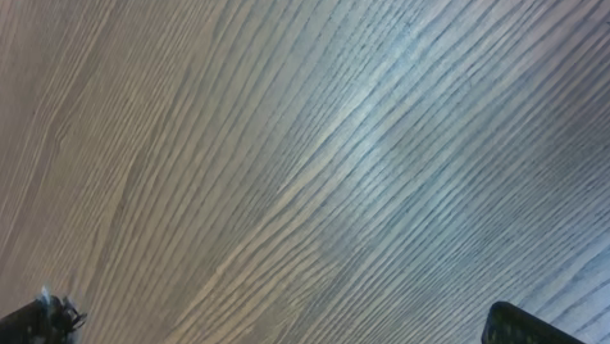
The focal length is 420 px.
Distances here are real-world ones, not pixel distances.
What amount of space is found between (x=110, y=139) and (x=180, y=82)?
9.5cm

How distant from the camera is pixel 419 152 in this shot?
0.272 m

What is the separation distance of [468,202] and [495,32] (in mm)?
102

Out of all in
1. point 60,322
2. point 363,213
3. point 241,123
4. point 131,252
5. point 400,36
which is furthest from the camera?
point 131,252

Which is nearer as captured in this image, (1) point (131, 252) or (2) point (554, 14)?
(2) point (554, 14)

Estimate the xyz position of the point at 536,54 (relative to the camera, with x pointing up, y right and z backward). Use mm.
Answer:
(66, 130, -239)

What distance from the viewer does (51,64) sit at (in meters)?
0.380

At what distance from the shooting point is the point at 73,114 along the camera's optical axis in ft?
1.249

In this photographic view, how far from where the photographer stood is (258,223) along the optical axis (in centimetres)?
32.7

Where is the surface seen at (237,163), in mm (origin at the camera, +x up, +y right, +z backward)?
(7, -53, -324)

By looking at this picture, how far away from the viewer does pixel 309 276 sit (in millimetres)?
319

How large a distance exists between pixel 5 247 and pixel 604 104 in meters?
0.571

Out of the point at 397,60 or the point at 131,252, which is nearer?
the point at 397,60

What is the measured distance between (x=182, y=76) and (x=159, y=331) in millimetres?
241

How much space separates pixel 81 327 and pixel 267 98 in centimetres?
33.4

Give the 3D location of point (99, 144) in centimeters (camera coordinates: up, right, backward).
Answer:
(2.6, -19.1, -37.6)

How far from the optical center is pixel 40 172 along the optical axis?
16.29 inches

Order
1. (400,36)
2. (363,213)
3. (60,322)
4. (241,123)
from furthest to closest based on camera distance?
(241,123) → (363,213) → (400,36) → (60,322)

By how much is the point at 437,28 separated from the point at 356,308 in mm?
199

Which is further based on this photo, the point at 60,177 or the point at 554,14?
the point at 60,177

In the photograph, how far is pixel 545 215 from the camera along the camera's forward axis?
252 millimetres

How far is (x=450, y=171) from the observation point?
0.267m

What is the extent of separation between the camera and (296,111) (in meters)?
0.298
